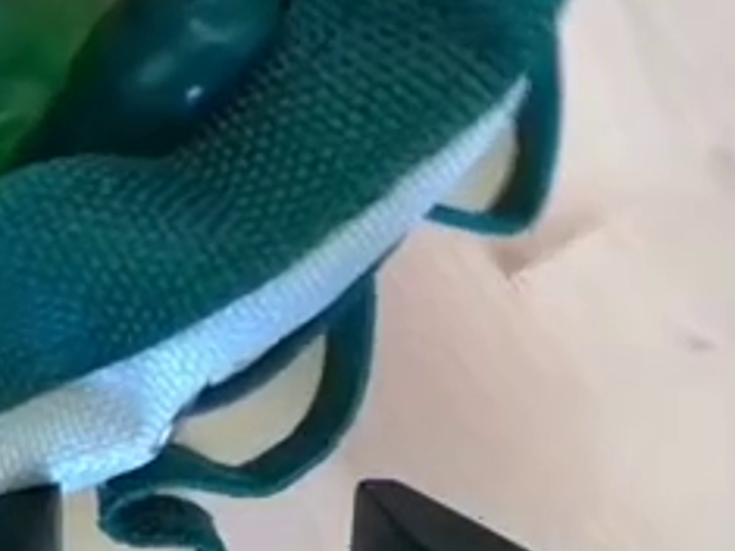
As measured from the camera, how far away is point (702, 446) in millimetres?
214

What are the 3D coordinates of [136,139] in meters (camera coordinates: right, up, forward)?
(-0.023, 0.014, 0.101)

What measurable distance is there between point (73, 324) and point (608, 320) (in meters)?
0.141

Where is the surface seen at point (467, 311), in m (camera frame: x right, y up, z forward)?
(0.018, -0.007, 0.211)

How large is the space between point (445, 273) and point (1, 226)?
128mm

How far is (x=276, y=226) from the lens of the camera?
9.8cm

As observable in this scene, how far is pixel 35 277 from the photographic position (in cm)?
9.2

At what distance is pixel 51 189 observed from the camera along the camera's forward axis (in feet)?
0.312

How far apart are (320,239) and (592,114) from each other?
0.126 metres

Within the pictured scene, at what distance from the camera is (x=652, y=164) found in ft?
0.702

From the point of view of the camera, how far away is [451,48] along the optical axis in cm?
10.0

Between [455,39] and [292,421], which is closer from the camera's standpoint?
[455,39]

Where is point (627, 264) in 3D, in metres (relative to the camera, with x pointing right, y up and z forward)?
(0.048, 0.002, 0.213)

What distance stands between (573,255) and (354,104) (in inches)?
4.76

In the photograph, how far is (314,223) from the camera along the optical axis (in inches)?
3.88

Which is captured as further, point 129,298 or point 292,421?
point 292,421

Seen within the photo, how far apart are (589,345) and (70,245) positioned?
13.9cm

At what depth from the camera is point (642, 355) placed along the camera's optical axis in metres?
0.213

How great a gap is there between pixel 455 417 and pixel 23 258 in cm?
13.2

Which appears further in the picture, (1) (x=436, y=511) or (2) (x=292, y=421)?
(2) (x=292, y=421)

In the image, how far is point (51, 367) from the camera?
0.304 feet
